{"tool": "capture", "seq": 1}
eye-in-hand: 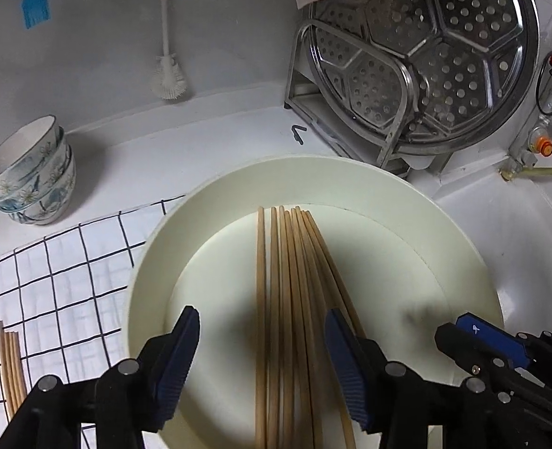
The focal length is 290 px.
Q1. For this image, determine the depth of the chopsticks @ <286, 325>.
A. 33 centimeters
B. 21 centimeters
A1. B.

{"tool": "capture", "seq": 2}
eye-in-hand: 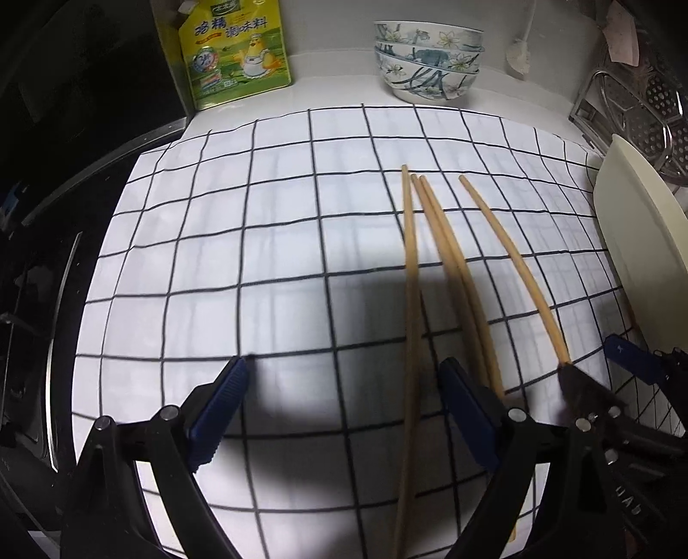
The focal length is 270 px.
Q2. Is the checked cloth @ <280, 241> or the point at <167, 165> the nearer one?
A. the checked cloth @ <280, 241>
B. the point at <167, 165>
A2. A.

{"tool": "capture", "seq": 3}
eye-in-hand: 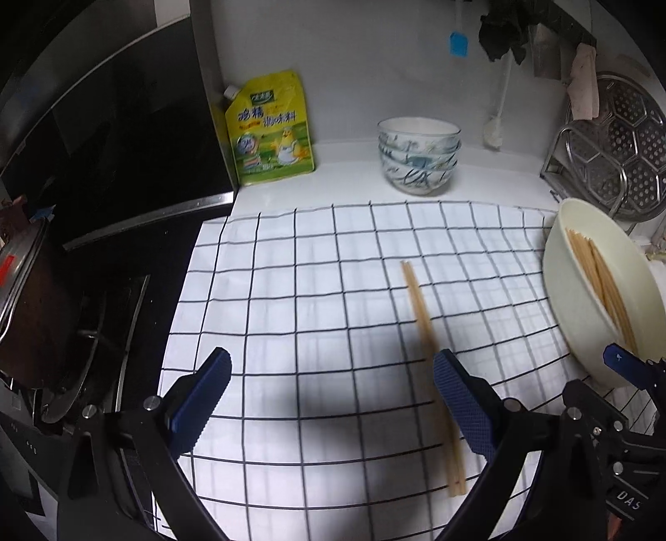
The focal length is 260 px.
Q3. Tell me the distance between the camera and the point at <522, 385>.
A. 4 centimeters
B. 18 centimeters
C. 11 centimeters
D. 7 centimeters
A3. B.

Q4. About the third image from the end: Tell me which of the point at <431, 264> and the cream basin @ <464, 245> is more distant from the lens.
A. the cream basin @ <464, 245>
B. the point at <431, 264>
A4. B.

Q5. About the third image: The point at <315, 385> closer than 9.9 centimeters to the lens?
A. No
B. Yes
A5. A.

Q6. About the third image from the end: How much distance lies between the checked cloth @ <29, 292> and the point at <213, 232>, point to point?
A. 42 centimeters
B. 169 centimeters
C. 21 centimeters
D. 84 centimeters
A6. C.

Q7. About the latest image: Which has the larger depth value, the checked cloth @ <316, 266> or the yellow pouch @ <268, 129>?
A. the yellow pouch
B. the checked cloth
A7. A.

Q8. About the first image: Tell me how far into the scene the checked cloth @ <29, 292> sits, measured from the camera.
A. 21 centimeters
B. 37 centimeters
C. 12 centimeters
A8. A.

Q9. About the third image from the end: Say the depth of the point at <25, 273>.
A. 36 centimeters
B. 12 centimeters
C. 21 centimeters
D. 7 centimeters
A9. C.

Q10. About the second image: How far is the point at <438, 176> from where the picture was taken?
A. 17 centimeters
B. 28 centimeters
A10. A.

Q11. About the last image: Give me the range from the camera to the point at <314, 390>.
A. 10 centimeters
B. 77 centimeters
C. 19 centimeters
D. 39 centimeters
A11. C.

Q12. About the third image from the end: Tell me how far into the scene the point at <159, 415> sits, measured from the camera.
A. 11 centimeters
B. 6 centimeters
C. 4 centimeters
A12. B.

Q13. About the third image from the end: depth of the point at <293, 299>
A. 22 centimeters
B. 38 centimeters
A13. A.

